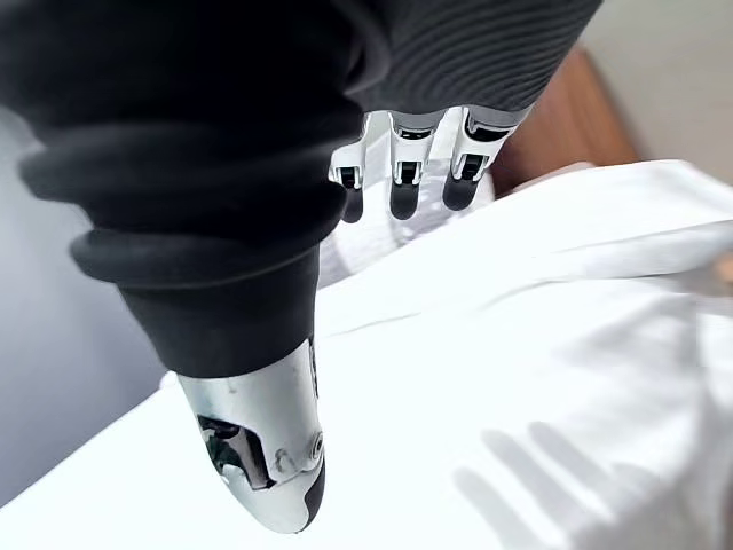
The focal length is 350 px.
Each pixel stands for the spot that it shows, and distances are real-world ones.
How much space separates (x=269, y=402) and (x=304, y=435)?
0.050ft

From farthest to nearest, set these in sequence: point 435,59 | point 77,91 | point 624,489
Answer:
point 624,489
point 435,59
point 77,91

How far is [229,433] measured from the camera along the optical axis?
0.238ft

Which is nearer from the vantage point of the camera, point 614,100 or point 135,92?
point 135,92

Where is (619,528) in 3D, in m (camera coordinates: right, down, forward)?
(0.123, 0.113, 0.159)

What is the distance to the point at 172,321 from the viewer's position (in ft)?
0.201

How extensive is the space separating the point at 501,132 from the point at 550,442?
171 mm

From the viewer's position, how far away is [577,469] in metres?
0.183

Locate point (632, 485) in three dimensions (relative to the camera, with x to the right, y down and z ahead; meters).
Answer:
(0.137, 0.098, 0.168)

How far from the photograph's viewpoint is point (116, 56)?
1.55 inches

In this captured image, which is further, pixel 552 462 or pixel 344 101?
pixel 552 462

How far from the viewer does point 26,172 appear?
0.162 ft

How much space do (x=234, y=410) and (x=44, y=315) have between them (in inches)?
50.92

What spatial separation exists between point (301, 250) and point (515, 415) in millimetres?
201

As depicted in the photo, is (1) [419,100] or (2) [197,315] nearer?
(2) [197,315]

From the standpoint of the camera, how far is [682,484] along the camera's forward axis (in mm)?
167

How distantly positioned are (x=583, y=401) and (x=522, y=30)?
0.670 feet

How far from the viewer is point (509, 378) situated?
229mm

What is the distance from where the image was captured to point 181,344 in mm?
64

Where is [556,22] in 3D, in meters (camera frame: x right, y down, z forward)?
(0.040, -0.053, 0.068)

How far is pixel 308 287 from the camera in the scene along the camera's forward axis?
0.232 ft

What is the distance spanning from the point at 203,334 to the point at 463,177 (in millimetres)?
142

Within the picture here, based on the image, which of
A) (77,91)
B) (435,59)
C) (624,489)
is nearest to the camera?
(77,91)
